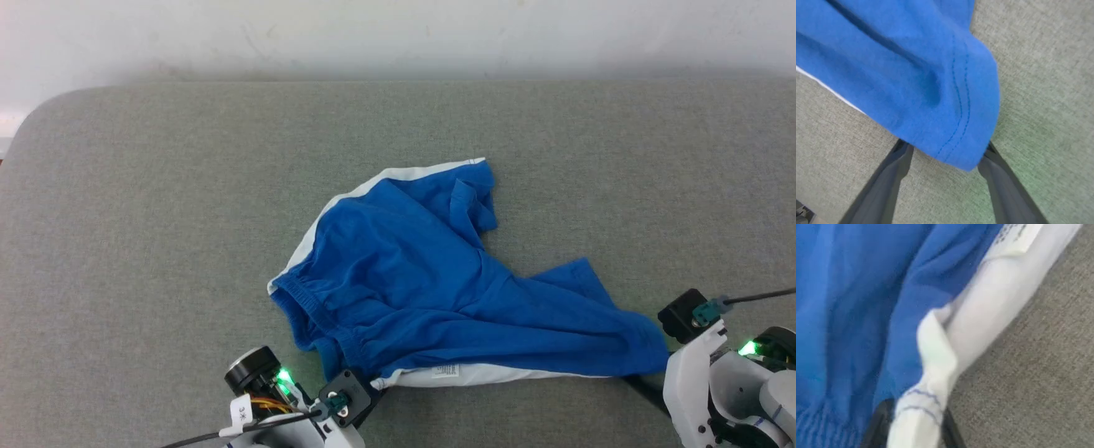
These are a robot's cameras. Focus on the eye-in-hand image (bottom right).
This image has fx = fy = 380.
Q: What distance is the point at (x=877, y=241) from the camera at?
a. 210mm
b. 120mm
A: b.
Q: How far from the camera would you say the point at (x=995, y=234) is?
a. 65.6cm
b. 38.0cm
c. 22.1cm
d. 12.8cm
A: d.
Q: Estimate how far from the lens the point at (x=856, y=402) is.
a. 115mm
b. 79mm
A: a.
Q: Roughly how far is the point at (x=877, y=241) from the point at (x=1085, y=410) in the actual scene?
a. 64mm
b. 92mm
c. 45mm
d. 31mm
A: b.
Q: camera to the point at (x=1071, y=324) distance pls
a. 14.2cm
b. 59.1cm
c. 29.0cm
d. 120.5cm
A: a.
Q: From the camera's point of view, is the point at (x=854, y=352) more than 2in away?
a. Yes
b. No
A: a.
